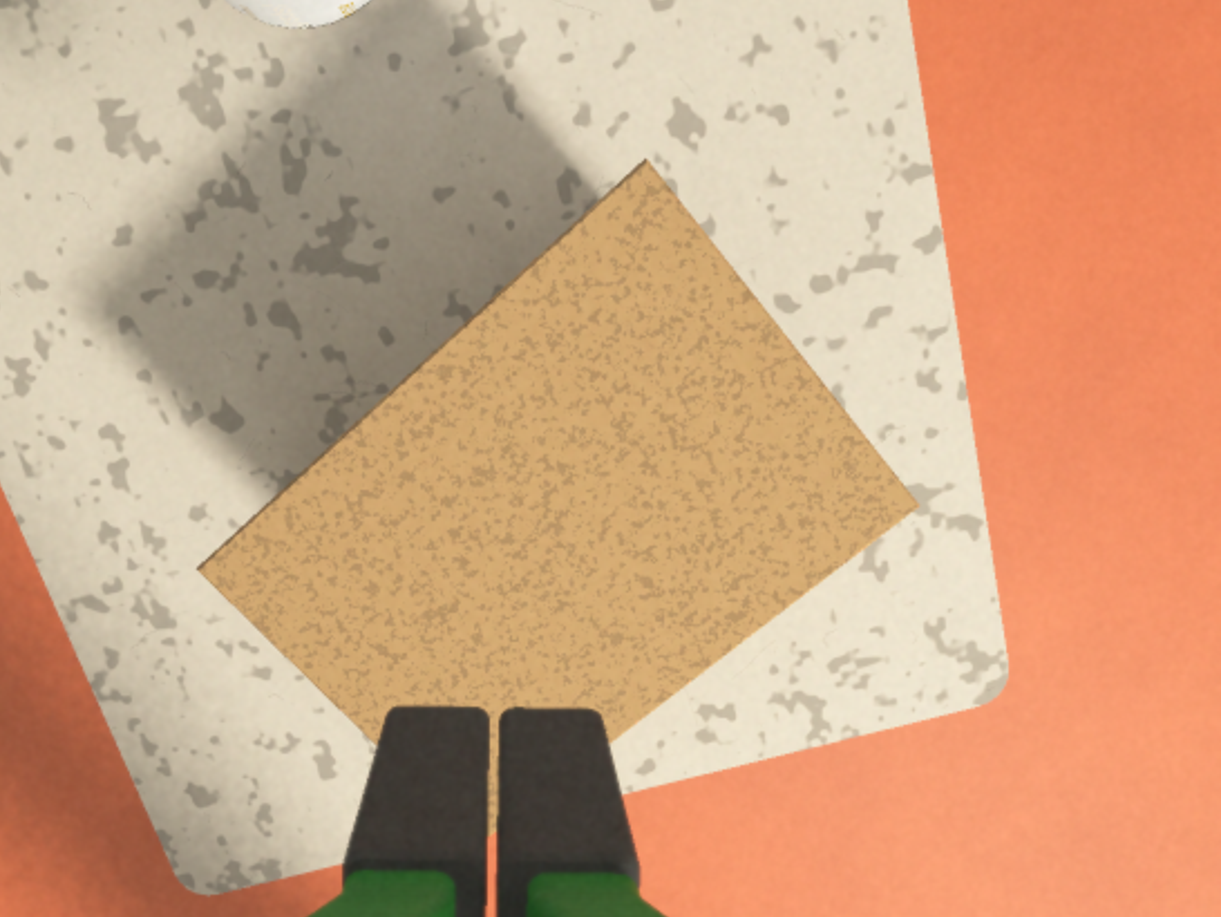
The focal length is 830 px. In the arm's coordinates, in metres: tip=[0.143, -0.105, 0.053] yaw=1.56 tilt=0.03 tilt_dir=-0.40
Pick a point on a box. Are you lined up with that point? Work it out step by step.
Box: pixel (569, 493)
Where the gripper would land: (502, 549)
Error right in the image ~ 0.015 m
Error up in the image ~ 0.013 m
Image right, in the arm's axes = (cos(yaw), sin(yaw)) = (cos(1.56), sin(1.56)) = (0.011, 1.000)
Image up, in the arm's axes = (-sin(yaw), cos(yaw)) = (-1.000, 0.011)
Move = error right * image right + error up * image up = 0.015 * (0.011, 1.000) + 0.013 * (-1.000, 0.011) = (-0.013, 0.015) m
Goal = tip + move = (0.143, -0.105) + (-0.013, 0.015) = (0.130, -0.090) m
Length of the move = sqrt((-0.013)**2 + 0.015**2) = 0.01985 m
Lined up (within 0.02 m)? 0.01985 < 0.02, so yes
